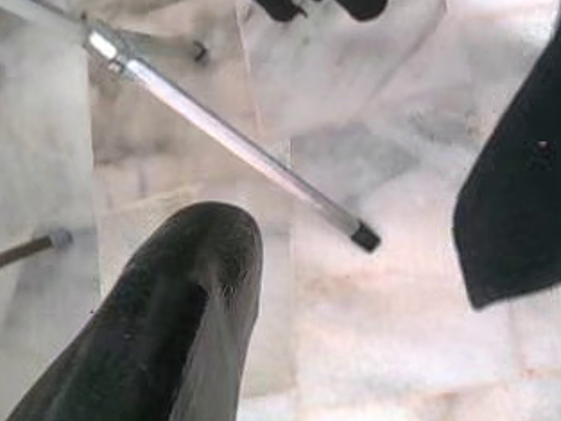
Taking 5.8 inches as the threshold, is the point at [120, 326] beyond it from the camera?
no

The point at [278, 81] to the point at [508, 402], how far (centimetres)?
Best guess: 52.1 centimetres.

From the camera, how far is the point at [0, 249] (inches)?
Estimated at 48.5 inches.

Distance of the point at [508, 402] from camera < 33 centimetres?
no

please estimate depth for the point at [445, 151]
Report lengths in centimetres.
Maybe 83.3 centimetres.

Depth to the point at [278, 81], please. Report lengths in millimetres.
It's 1004 millimetres away.

